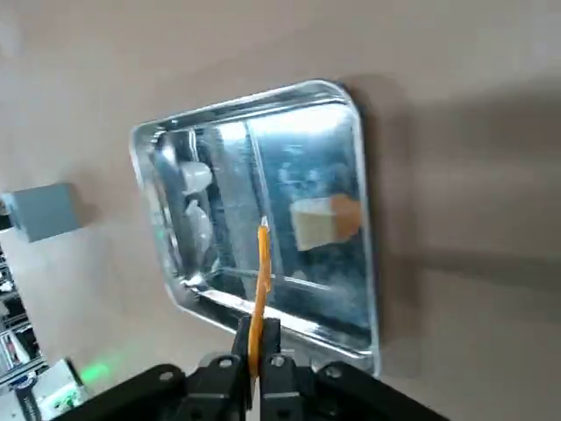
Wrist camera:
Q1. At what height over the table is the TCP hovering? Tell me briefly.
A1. The drop is 9.9 centimeters.

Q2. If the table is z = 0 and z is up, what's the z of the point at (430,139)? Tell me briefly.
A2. Its height is 0.0 centimeters.

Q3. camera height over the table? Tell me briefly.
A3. It's 18.7 centimeters up.

